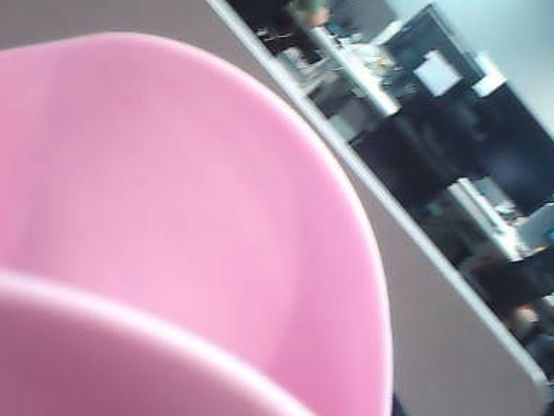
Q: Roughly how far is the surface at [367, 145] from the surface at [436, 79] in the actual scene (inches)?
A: 20.0 in
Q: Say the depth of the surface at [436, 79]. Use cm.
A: 325.7 cm
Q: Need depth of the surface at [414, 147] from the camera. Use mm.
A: 3137 mm
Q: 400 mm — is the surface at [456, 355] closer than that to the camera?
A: No
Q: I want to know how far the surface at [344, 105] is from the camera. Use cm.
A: 345.3 cm
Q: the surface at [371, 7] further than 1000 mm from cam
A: Yes
